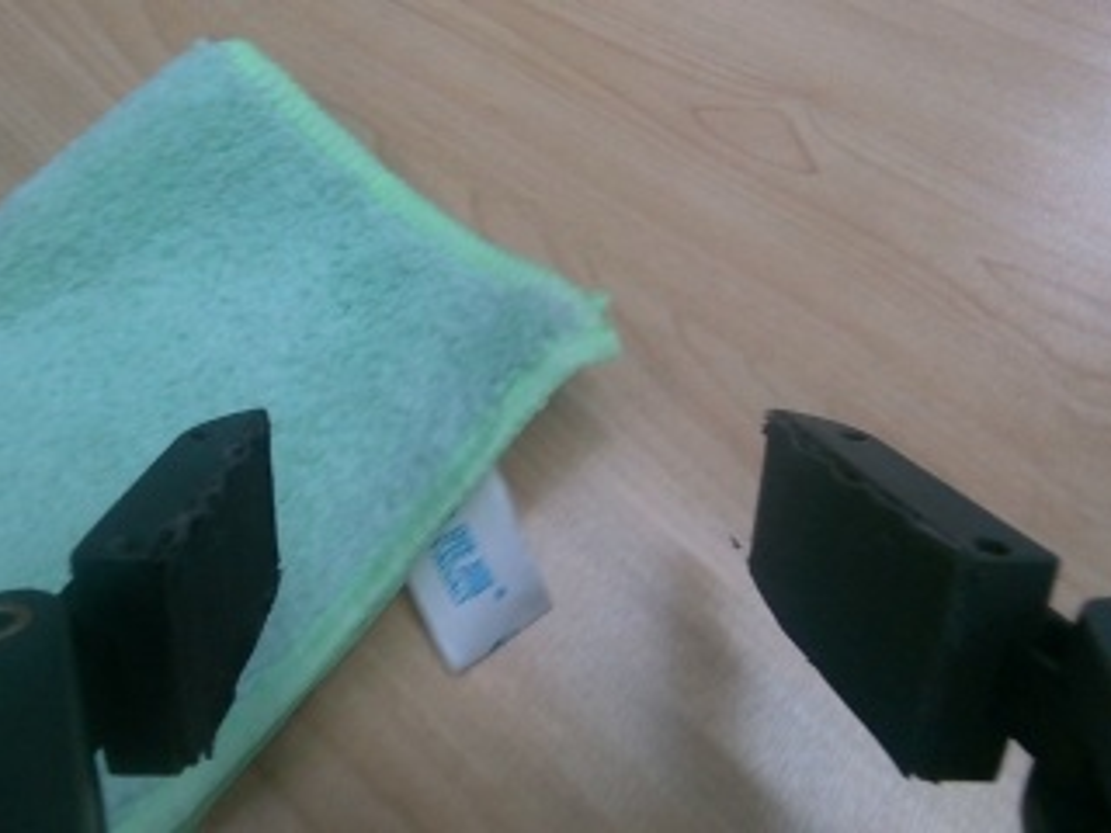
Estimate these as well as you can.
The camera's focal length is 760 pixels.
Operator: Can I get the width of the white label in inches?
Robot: 0.8 inches
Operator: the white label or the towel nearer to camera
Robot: the white label
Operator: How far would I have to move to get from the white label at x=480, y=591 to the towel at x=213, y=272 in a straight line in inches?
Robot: 3.3 inches
